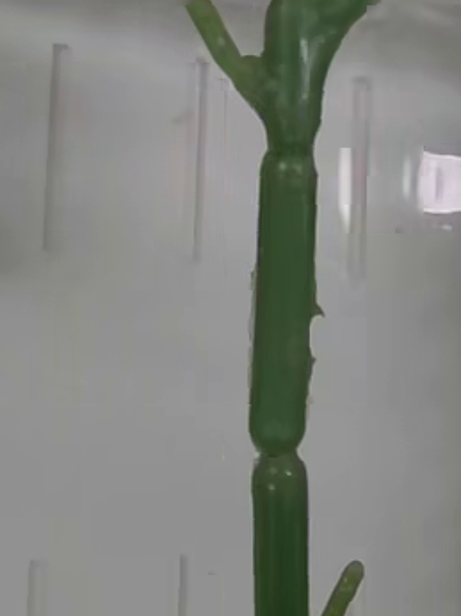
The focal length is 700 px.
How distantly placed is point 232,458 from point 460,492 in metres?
0.085

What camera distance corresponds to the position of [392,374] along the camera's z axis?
250 millimetres

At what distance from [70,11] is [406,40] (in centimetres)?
12.0

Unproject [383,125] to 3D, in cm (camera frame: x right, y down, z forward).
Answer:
(5.6, -6.6, 26.3)

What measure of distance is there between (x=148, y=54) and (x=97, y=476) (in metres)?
0.147

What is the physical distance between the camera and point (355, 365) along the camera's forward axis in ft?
0.818

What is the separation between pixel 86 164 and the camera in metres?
0.251

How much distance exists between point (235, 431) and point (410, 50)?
0.153 metres

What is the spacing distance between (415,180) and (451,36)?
0.056 metres

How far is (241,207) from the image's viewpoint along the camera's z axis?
0.831 ft

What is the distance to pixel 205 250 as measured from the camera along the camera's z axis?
0.250m

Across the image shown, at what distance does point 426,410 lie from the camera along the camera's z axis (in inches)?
9.83

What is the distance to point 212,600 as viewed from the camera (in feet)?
0.772

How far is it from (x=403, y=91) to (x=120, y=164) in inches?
4.18

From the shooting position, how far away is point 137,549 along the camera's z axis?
23.6 centimetres

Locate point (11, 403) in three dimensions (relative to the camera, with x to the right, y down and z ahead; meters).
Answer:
(-0.074, 0.033, 0.239)

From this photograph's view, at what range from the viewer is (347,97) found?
263 millimetres

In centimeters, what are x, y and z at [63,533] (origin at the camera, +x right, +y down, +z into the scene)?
(-5.7, 7.7, 23.5)
